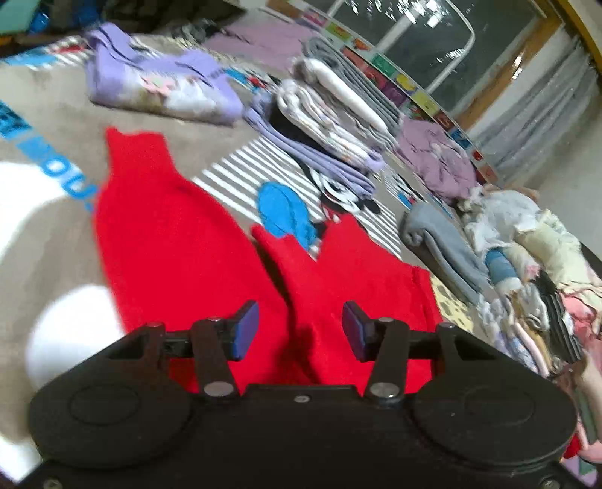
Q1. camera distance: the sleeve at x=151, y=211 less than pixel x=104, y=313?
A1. nope

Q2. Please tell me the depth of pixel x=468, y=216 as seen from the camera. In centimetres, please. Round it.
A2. 125cm

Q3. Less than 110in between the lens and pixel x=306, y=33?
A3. yep

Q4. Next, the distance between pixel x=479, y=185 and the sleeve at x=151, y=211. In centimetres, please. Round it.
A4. 172cm

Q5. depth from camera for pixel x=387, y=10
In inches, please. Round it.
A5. 46in

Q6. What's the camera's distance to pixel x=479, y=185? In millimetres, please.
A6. 1404mm

